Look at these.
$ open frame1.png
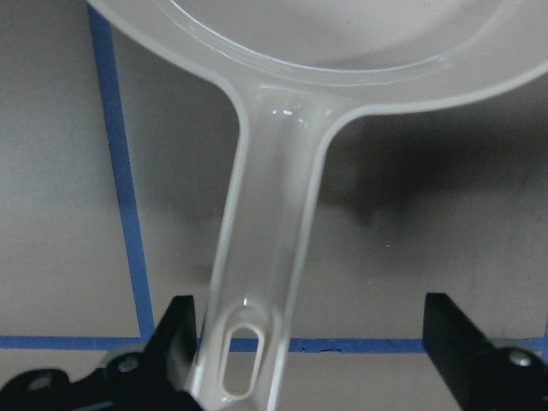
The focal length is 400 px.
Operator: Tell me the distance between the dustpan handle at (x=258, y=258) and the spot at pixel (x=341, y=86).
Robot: Looks like 82 millimeters.
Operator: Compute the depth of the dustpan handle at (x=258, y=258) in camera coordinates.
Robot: 169 millimeters from the camera.
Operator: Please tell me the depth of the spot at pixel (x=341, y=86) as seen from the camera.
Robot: Estimated at 174 millimeters.
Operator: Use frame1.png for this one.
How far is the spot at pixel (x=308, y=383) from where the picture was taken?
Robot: Maybe 244 millimeters.
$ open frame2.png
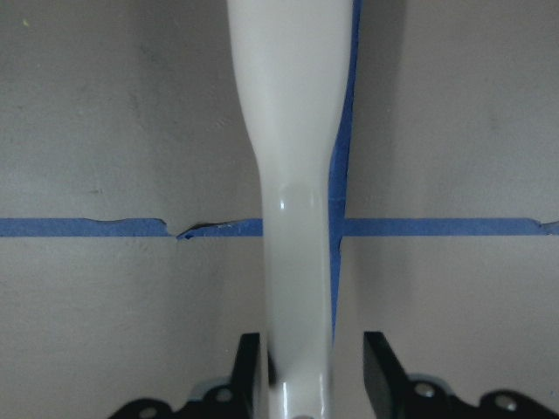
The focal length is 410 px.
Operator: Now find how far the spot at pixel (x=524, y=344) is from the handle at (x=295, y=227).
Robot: About 189 millimeters, straight-line.
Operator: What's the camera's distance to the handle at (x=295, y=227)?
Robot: It's roughly 134 millimeters from the lens.
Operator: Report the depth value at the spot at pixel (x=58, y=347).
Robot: About 223 millimeters from the camera.
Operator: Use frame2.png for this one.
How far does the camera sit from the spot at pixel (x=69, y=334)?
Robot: Roughly 220 millimeters from the viewpoint.
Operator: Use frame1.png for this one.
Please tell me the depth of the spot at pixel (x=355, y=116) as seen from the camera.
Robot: Depth: 168 millimeters.
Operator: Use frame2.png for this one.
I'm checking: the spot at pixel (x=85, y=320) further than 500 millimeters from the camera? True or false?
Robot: false
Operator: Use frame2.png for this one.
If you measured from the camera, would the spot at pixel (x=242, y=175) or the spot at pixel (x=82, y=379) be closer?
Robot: That's the spot at pixel (x=242, y=175).
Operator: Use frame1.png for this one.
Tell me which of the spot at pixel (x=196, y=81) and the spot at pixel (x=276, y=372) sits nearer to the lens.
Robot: the spot at pixel (x=276, y=372)
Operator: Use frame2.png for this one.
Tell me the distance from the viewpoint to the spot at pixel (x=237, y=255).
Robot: Roughly 208 millimeters.
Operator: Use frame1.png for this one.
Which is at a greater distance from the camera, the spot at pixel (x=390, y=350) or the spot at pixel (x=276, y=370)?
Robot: The spot at pixel (x=390, y=350), it's more distant.
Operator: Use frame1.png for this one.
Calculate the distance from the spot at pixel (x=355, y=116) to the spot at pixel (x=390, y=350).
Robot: ~144 millimeters
